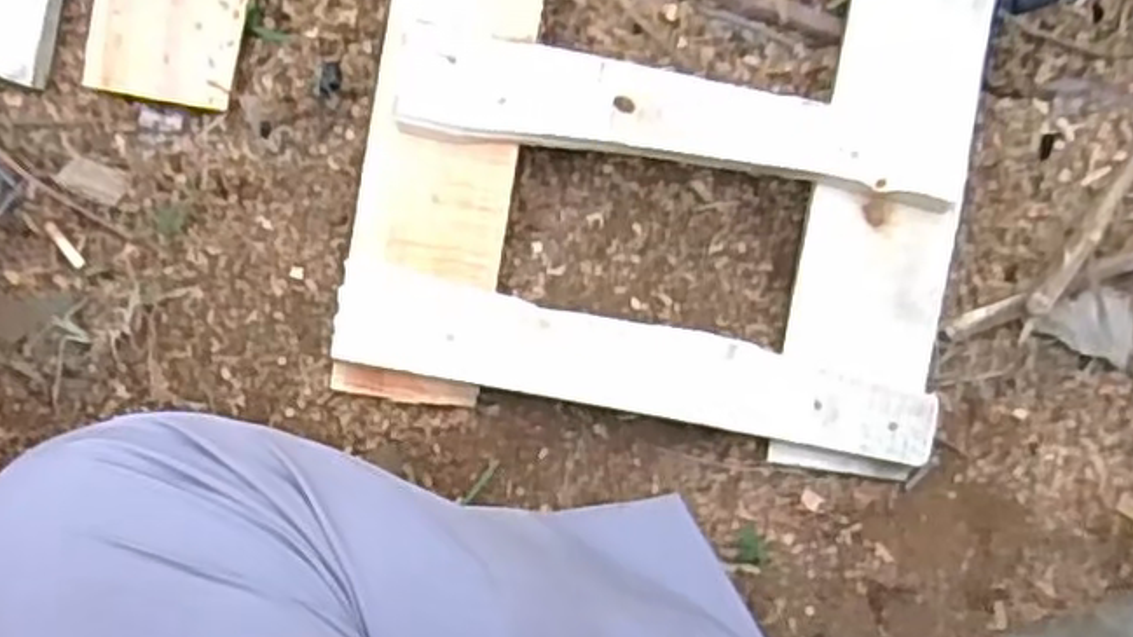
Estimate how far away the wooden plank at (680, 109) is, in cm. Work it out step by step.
Edge pixels: (400, 76), (967, 159)
True span ≈ 33.4 cm
Span in the image = sqrt((967 - 400)^2 + (159 - 76)^2) = 573 px
Focal length ≈ 1050 px
Distance = focal length * true span / span in the image = 1050 * 33.4 / 573 = 61.2 cm
